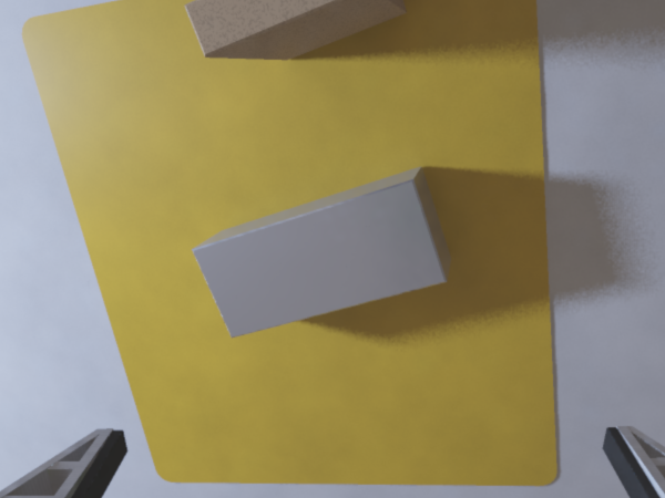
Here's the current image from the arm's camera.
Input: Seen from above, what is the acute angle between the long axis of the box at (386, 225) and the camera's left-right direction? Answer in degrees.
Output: 21
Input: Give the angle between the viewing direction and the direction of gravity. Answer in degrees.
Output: 23
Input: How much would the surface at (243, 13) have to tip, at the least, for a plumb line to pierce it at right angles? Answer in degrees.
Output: 0
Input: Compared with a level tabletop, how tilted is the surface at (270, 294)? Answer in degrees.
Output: 0
